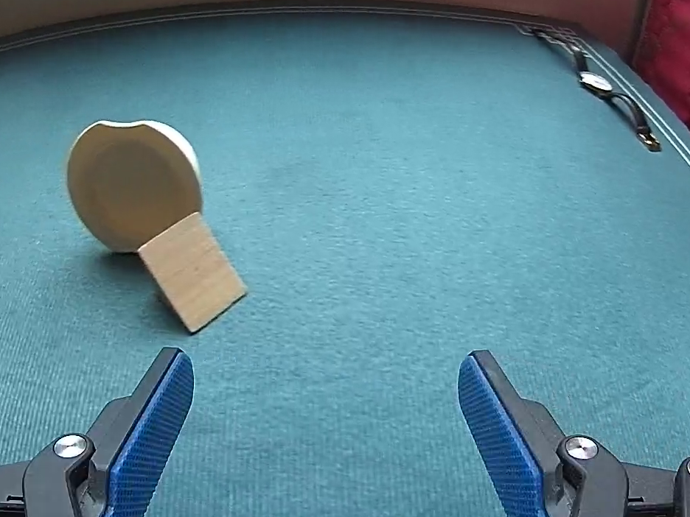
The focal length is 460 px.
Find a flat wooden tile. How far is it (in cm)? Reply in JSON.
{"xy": [192, 280], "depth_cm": 17.4}
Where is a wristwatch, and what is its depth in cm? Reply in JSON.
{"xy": [613, 94], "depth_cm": 30.8}
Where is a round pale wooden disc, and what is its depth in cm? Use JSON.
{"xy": [134, 186], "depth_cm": 18.0}
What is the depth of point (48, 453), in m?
0.067
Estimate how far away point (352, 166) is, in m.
0.243
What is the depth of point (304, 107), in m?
0.281
